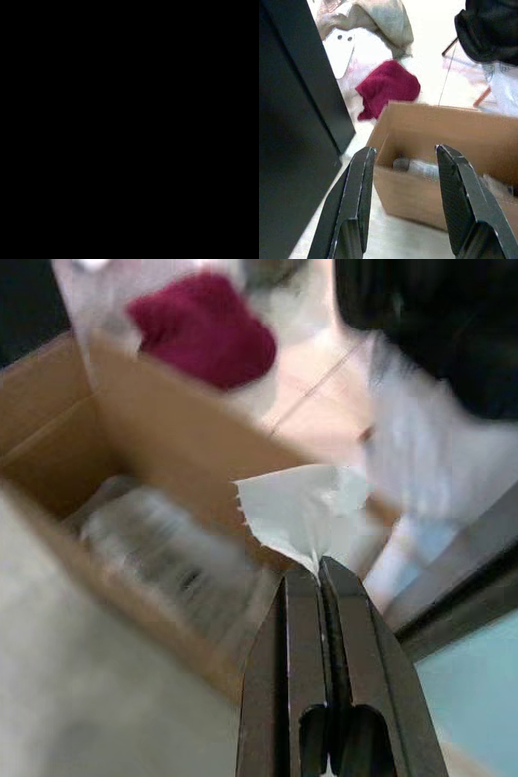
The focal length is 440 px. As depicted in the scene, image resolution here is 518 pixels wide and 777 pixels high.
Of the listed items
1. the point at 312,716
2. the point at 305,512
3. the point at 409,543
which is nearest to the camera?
the point at 312,716

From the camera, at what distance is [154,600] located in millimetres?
605

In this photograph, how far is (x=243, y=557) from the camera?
2.241ft

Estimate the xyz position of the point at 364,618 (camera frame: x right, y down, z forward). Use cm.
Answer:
(2.0, 1.9, 8.1)

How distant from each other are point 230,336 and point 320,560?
37.98 inches

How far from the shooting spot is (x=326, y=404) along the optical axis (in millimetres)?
1083

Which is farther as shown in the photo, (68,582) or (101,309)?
(101,309)

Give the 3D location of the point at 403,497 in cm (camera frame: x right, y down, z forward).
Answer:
(24.6, -3.5, 72.9)

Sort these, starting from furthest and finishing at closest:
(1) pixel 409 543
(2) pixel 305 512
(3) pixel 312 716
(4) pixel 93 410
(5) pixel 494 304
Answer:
(1) pixel 409 543, (4) pixel 93 410, (5) pixel 494 304, (2) pixel 305 512, (3) pixel 312 716

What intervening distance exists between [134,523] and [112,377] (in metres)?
0.212

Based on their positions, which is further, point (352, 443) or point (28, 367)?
point (352, 443)

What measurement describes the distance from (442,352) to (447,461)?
17.5cm

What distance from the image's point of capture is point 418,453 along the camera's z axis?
0.684 meters

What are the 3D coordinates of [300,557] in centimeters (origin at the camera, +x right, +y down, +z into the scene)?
(1.1, 1.0, 11.4)

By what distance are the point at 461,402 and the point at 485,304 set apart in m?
0.127

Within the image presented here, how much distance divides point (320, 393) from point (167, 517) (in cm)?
59.4

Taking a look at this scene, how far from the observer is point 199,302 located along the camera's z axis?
0.937m

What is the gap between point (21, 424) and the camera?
0.526 metres

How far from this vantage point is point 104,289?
3.247ft

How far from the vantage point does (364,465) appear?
3.270 ft

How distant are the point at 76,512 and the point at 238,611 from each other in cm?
30.6

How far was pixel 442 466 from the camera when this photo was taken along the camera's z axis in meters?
0.649

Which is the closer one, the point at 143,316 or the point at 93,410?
the point at 93,410
